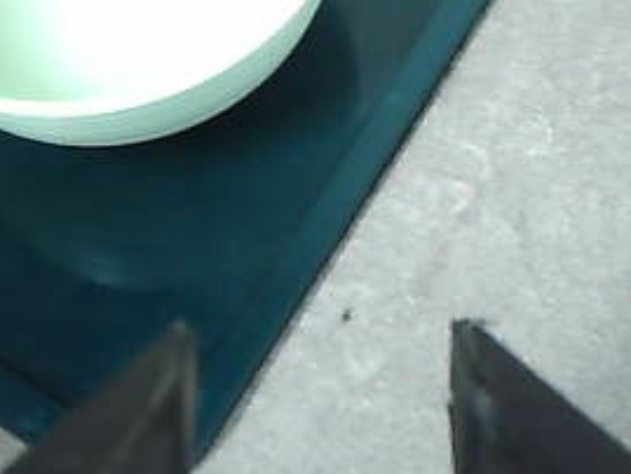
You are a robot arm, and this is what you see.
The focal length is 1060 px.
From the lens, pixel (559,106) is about 0.304m away.
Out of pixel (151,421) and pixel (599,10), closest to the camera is pixel (151,421).
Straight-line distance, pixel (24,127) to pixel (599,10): 0.173m.
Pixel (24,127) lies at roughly 0.251m from the camera.
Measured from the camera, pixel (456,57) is 0.313m away.
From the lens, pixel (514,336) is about 0.280m away.
